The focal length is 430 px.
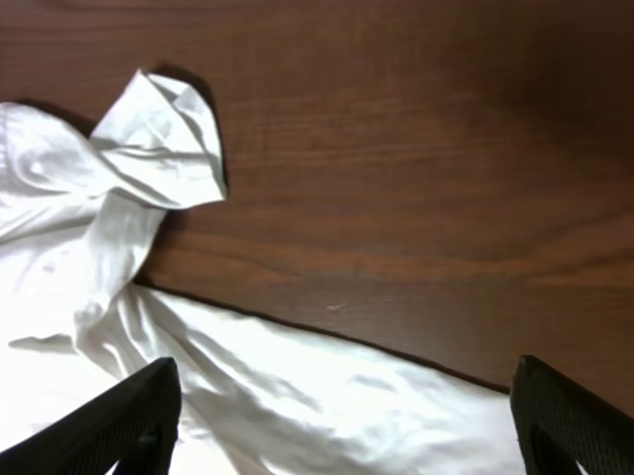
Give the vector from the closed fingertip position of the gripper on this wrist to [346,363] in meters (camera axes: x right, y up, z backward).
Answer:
(0.014, -0.047, -0.181)

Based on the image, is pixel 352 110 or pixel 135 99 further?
pixel 135 99

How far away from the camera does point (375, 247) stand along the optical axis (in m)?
0.273

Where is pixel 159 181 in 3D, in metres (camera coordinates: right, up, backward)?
(-0.116, 0.042, -0.325)

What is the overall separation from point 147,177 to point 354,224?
0.164 m

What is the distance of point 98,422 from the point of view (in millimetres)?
69

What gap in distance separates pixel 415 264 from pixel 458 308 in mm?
37

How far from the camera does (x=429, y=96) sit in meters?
0.267

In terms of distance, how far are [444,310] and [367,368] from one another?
0.061 metres

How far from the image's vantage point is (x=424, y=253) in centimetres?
26.4

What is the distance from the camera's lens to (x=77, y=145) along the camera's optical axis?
0.335 meters

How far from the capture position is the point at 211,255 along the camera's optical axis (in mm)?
311

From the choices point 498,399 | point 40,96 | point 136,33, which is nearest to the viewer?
point 498,399

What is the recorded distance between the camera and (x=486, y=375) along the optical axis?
0.816 feet

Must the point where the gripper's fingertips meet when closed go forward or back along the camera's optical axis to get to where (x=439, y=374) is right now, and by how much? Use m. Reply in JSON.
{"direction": "forward", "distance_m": 0.162}

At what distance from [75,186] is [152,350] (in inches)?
5.54

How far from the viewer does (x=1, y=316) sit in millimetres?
352

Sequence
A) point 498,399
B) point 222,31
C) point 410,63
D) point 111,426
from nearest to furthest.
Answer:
point 111,426
point 498,399
point 410,63
point 222,31

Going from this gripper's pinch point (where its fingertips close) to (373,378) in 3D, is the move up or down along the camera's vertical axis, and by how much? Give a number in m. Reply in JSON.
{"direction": "down", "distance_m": 0.054}

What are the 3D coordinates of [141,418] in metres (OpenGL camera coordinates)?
(-0.033, -0.034, -0.082)

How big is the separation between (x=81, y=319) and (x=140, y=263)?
5.9 cm

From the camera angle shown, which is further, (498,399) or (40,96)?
(40,96)

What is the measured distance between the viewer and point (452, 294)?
10.12 inches

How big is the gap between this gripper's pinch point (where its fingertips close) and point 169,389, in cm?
3.9

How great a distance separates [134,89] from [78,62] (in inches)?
3.14

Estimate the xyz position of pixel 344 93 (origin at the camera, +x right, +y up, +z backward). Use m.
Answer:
(0.019, 0.097, -0.285)

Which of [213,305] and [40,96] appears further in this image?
[40,96]
